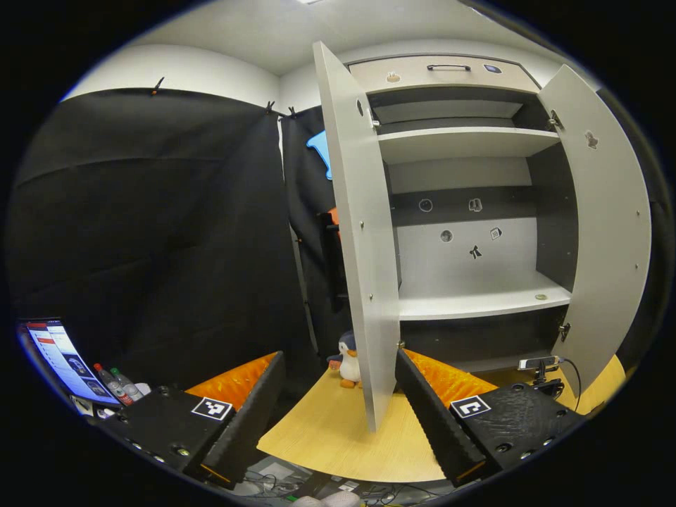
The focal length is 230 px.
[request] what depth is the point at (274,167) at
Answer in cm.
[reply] 97.8
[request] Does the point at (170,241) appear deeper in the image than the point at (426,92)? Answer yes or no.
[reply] Yes.
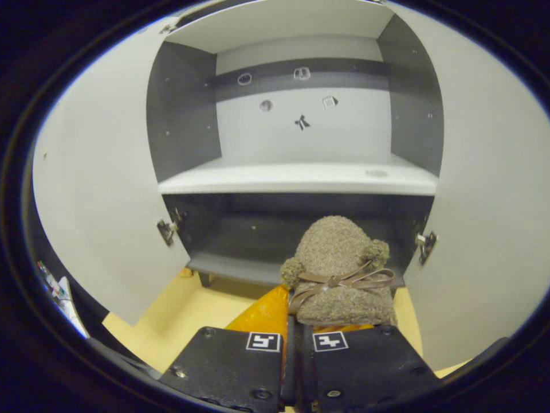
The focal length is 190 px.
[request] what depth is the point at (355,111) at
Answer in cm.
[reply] 38.4
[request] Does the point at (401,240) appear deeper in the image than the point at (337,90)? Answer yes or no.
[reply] No.
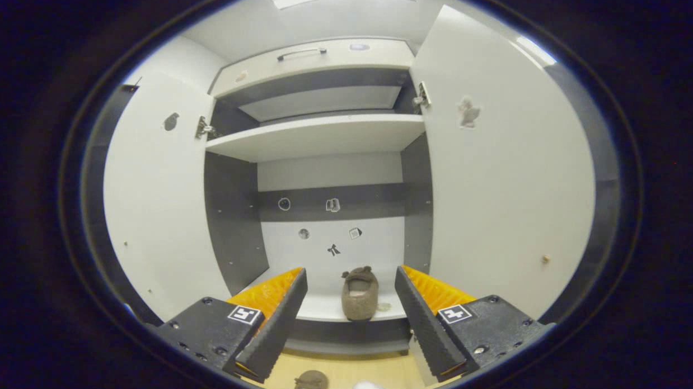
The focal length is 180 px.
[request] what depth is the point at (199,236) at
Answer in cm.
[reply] 26.4
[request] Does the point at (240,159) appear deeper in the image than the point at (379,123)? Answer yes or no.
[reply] Yes.
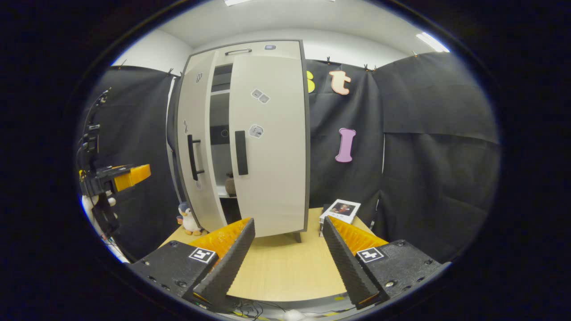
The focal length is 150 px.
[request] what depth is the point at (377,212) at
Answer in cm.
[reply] 105.3
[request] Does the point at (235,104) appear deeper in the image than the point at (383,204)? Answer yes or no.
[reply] No.
